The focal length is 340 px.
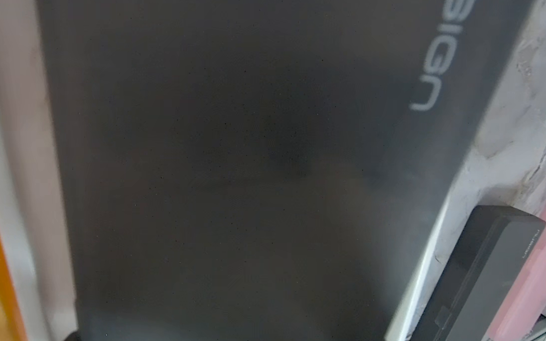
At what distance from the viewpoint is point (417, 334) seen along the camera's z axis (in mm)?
352

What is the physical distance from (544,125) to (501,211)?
0.251ft

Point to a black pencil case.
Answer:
[242, 102]

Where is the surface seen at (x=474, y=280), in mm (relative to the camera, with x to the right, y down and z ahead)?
(163, 85, 313)

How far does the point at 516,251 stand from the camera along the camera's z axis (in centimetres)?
32.8

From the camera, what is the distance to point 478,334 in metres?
0.362

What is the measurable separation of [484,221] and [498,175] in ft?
0.128

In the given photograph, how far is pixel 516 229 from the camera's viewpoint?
31.1cm

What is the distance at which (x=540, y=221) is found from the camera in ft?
1.082

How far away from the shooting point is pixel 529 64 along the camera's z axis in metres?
0.273

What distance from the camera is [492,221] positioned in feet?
1.001

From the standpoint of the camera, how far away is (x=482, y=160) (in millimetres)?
294

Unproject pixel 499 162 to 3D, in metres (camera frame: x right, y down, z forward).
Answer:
(0.181, -0.007, 0.308)
